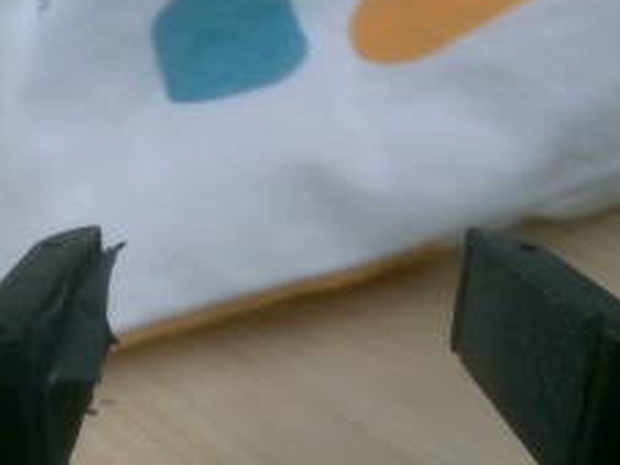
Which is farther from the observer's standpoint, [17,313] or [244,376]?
[244,376]

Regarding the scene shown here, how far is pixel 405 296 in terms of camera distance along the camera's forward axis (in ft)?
0.618

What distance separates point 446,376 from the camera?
173 millimetres

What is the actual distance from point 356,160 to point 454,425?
0.080 metres

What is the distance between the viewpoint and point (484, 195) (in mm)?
184

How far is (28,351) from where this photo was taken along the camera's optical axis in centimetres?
6.4

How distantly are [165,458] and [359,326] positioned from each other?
0.221 feet

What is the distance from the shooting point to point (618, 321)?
2.94 inches

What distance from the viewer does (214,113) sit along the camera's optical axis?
199 mm

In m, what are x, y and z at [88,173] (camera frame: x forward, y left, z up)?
(0.195, 0.076, 0.020)

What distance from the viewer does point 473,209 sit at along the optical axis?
0.605ft

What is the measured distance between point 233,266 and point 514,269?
0.346 feet

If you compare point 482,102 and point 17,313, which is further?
point 482,102

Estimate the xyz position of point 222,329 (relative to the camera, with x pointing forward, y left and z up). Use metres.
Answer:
(0.181, 0.027, -0.030)

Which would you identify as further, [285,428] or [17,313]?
[285,428]

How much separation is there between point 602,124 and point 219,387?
13.8 cm

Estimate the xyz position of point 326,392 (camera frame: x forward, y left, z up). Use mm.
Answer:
(170, -4, -45)

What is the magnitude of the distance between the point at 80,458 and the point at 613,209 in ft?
0.601

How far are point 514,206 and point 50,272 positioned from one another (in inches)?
5.79

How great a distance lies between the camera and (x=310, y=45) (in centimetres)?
21.1

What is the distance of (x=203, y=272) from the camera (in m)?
0.179
